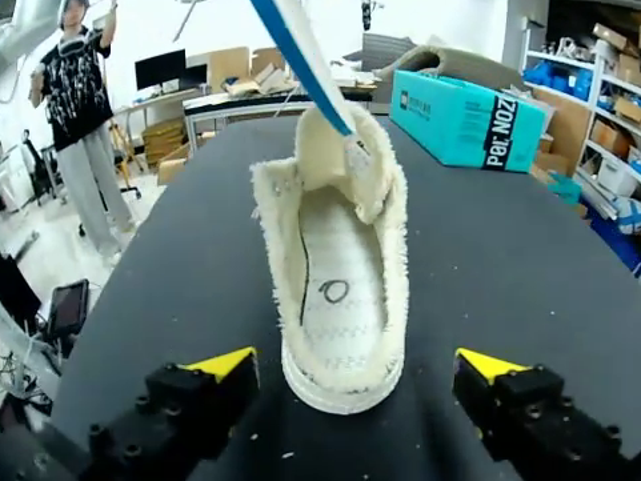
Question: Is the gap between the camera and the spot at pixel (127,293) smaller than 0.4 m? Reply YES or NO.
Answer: YES

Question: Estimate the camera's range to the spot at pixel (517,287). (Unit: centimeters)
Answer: 21.9

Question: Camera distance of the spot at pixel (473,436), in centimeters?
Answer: 12.3

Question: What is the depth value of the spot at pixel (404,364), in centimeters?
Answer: 17.2

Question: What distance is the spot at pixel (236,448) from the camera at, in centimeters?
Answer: 12.8

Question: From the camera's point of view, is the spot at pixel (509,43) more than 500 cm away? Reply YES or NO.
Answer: NO

